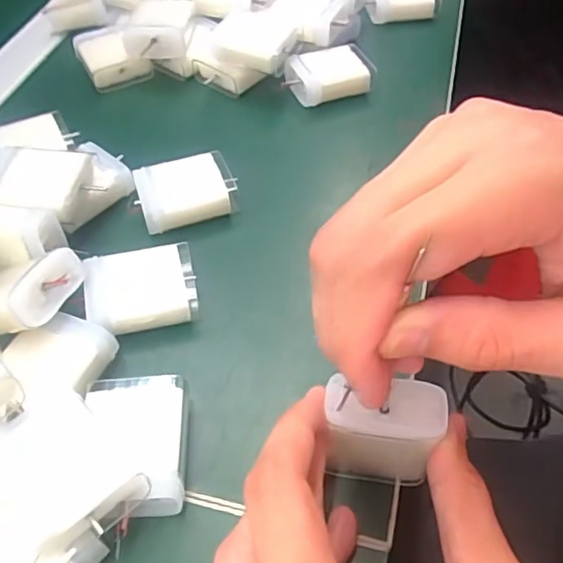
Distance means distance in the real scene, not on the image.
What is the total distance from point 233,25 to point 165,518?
308 millimetres

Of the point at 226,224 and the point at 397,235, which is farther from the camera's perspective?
the point at 226,224

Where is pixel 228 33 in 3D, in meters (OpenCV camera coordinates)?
(-0.035, -0.163, 0.379)

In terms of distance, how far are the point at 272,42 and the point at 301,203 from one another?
11.9 centimetres

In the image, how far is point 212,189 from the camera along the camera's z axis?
31.6cm

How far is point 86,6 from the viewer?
438mm

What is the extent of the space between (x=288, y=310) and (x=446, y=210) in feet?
0.49

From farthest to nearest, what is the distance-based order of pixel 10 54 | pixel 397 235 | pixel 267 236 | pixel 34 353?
1. pixel 10 54
2. pixel 267 236
3. pixel 34 353
4. pixel 397 235

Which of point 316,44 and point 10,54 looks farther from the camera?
point 10,54

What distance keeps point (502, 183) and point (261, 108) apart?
27.2 centimetres

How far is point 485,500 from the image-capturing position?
0.18 metres

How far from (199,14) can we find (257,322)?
26.3 cm

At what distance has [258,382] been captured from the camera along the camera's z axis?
0.26 metres

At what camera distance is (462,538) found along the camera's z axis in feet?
0.57

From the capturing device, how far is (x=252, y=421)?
24.5 centimetres

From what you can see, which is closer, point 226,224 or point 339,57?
point 226,224

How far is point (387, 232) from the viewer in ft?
0.47

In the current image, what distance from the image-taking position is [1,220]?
27.2 centimetres

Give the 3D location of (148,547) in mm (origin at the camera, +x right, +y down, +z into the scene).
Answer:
(-49, 98, 212)

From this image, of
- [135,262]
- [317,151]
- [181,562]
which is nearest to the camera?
[181,562]

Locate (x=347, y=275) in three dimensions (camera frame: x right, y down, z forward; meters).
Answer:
(0.017, -0.001, 0.147)

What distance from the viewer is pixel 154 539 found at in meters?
0.21

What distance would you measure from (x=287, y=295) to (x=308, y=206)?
6.8 centimetres
